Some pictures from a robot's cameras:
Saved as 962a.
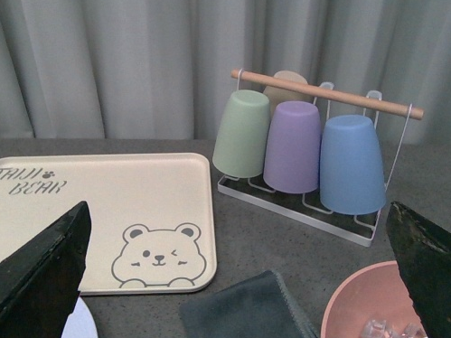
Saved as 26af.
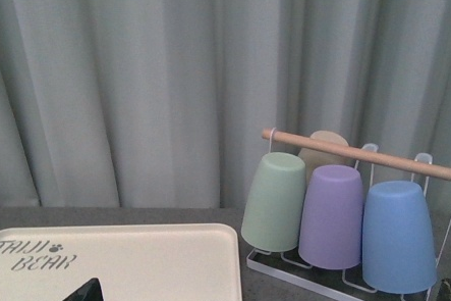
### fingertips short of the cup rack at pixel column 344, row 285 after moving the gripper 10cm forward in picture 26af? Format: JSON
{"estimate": true}

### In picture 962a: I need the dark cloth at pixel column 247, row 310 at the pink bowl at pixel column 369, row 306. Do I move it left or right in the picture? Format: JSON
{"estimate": "right"}

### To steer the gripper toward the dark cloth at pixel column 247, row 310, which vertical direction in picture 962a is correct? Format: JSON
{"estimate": "down"}

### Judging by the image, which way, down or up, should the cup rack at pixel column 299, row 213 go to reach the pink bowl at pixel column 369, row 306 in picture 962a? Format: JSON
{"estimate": "down"}

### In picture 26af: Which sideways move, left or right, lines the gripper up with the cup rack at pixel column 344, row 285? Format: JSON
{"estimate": "right"}

